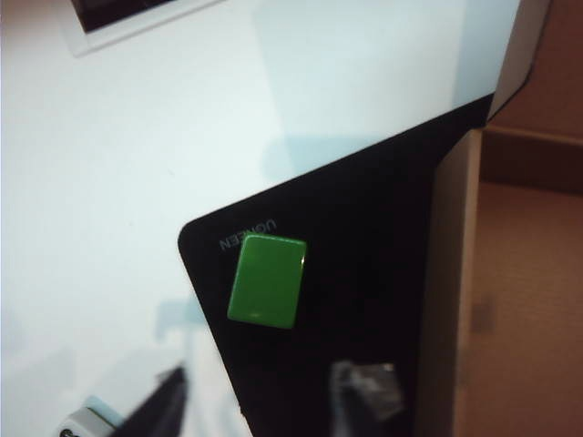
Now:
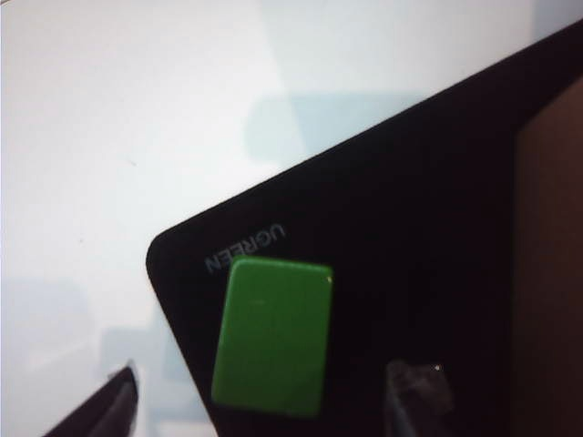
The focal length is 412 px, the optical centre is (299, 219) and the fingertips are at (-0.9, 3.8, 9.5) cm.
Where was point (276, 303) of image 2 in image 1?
[271, 261]
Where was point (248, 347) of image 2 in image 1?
[252, 286]
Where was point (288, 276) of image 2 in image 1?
[279, 246]
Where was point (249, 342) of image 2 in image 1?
[252, 283]
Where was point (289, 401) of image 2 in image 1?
[275, 318]
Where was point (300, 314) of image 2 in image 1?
[285, 268]
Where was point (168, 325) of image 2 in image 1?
[190, 283]
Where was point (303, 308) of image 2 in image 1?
[287, 265]
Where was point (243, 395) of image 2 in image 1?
[247, 313]
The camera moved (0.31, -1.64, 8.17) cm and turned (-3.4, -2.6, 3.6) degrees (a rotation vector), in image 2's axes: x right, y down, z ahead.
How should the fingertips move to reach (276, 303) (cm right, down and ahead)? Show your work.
Same point in image 1: (271, 261)
Lens distortion: small
With the camera's turn undone = (271, 261) rotated by (3.4, 2.6, -3.6) degrees = (292, 237)
Parallax in y = 237 − 303 = -66 px
Pixels from centre = 237 − 219 = 18 px
Depth = (focal length × move down − pixels from centre × move ahead) / parallax = (412 × (-1.64) − 18 × 8.17) / (-66) = (-675.68 − 147.06) / (-66) = -822.74 / (-66) = 12.5 cm
Right of the camera = (x − centre x) × depth / focal length = (276 − 299) × 12.5 / 412 = -0.7 cm
Down from the camera = (y − centre y) × depth / focal length = (303 − 219) × 12.5 / 412 = 2.5 cm
From the fingertips = (right, down, depth) − fingertips = (-0.7, 2.5, 12.5) − (-0.9, 3.8, 9.5) = (0.2, -1.3, 3.0) cm
Would closing now pinch that exact spot? no
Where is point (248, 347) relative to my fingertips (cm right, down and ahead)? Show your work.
Same point in image 1: (252, 286)
Lens distortion: small
With the camera's turn undone = (252, 286) rotated by (3.4, 2.6, -3.6) degrees = (275, 263)
Parallax in y = 263 − 347 = -84 px
Pixels from centre = 263 − 219 = 44 px
Depth = (focal length × move down − pixels from centre × move ahead) / parallax = (412 × (-1.64) − 44 × 8.17) / (-84) = (-675.68 − 359.48) / (-84) = -1035.16 / (-84) = 12.3 cm
Right of the camera = (x − centre x) × depth / focal length = (248 − 299) × 12.3 / 412 = -1.5 cm
Down from the camera = (y − centre y) × depth / focal length = (347 − 219) × 12.3 / 412 = 3.8 cm
From the fingertips = (right, down, depth) − fingertips = (-1.5, 3.8, 12.3) − (-0.9, 3.8, 9.5) = (-0.6, 0.0, 2.8) cm
Would closing now pinch that exact spot? no
